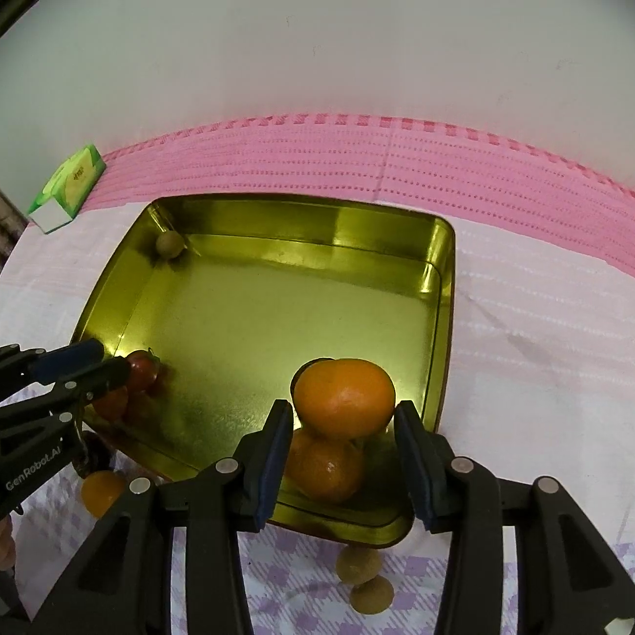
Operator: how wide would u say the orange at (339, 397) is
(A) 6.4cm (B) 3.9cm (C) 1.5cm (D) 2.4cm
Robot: B
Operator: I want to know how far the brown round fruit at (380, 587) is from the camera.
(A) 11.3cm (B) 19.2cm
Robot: A
